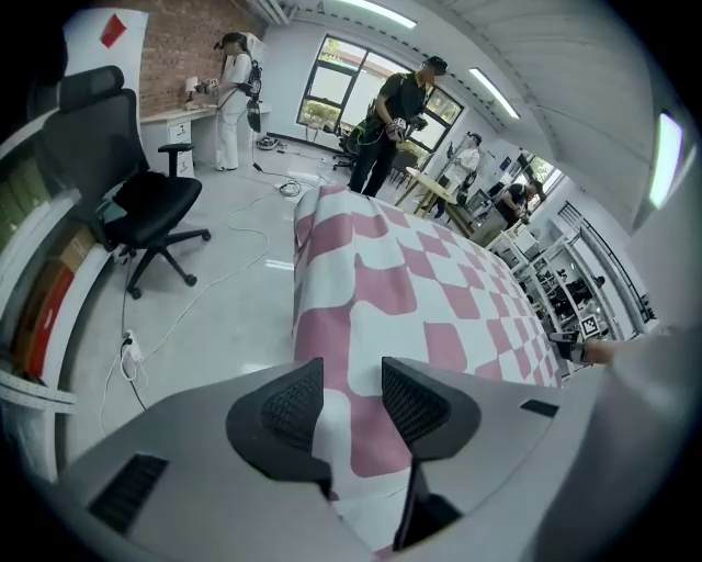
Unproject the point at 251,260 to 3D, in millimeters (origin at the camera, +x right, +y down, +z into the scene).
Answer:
(-798, -153, 1194)

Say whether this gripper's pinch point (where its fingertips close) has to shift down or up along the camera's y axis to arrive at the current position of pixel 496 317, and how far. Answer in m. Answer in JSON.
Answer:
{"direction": "down", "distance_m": 0.029}

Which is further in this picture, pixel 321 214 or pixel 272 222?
pixel 272 222

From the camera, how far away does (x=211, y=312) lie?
2.853 ft

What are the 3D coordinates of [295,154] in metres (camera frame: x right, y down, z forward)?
(-1.215, -2.673, 2.941)

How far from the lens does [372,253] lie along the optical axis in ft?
0.794

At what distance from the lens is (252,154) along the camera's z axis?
231.9 centimetres

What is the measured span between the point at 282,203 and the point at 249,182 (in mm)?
641

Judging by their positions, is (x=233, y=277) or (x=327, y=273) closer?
(x=327, y=273)

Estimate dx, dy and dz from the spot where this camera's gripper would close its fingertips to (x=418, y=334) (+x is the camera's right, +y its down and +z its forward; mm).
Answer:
(70, 11, 76)

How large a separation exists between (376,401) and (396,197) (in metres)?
3.874

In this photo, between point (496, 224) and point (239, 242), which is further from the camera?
point (496, 224)

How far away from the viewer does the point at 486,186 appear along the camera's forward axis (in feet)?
14.788

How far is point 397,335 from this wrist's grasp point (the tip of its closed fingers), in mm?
76

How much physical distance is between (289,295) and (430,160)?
6.026 m

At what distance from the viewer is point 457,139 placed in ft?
11.416

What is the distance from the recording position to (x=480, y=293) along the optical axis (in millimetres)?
324

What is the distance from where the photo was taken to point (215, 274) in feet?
3.313

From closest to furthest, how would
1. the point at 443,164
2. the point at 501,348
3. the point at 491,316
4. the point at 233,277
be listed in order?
the point at 501,348, the point at 491,316, the point at 233,277, the point at 443,164

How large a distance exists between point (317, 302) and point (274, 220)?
1.692 metres

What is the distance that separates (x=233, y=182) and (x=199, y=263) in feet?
4.460

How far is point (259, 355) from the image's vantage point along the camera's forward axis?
861 mm

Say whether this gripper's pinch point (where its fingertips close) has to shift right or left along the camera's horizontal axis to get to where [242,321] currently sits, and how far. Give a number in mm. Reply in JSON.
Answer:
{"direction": "left", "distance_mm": 706}

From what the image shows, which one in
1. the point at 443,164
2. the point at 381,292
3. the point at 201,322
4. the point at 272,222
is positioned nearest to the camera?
the point at 381,292

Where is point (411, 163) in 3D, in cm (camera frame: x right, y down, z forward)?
(129.8, -258.6, 312.4)

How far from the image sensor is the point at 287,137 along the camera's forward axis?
11.686 feet

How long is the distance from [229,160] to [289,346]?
2.592m
